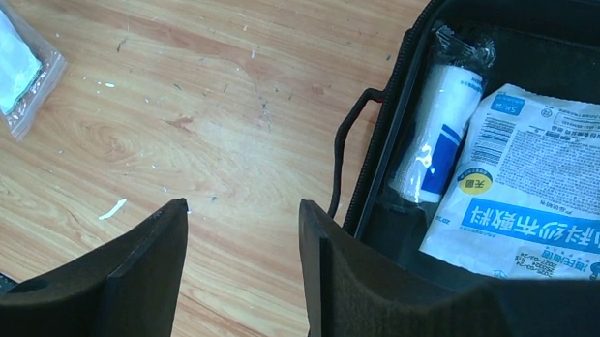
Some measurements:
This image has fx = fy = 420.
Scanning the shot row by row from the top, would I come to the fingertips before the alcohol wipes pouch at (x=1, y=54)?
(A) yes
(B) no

(B) no

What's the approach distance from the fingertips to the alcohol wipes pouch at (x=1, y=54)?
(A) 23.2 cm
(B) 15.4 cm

(A) 23.2 cm

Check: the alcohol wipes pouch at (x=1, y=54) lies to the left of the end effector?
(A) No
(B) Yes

(B) Yes

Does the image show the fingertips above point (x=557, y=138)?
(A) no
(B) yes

(A) no

